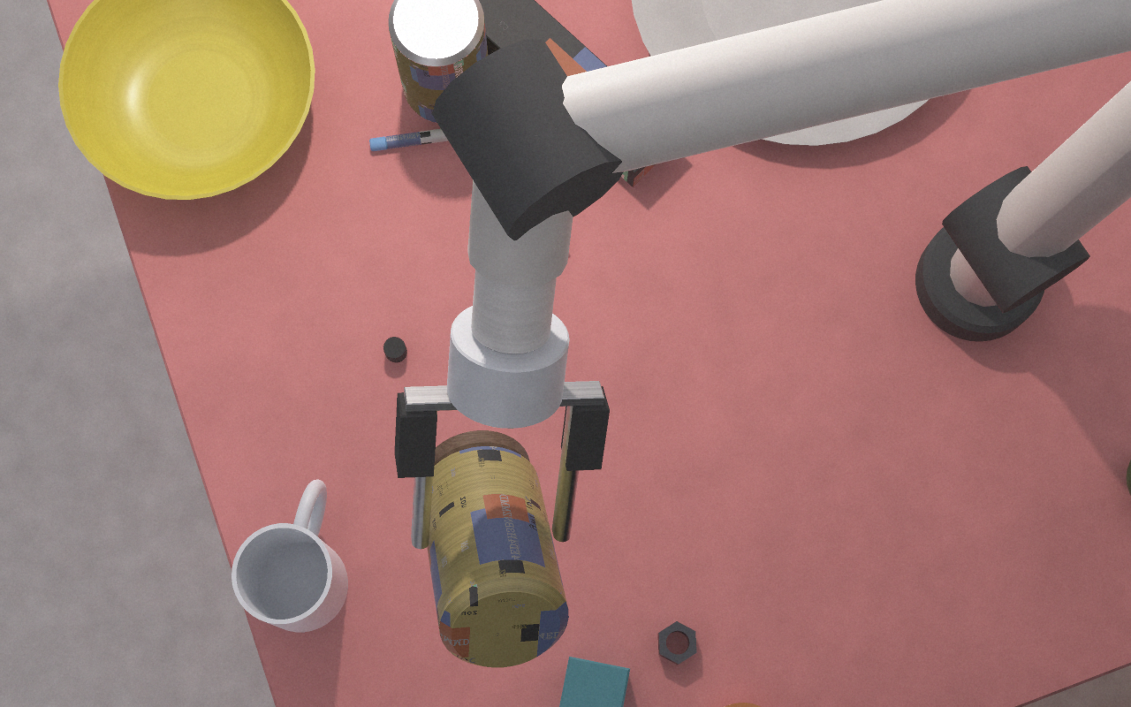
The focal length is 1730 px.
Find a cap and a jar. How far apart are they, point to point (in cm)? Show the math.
Cap: at (395, 349), depth ≈ 124.5 cm
Jar: at (492, 553), depth ≈ 96.9 cm
Gap in the image plane ≈ 14.1 cm
Depth gap = 124.5 − 96.9 = 27.6 cm
Distance = √(gap in the image plane² + depth gap²) = √(14.1² + 27.6²) = 31.0 cm
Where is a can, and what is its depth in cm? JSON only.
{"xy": [435, 46], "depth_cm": 118.2}
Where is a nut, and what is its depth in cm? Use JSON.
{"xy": [686, 634], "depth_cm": 120.4}
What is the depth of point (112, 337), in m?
2.176
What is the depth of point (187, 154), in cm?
128.7
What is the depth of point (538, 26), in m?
1.277
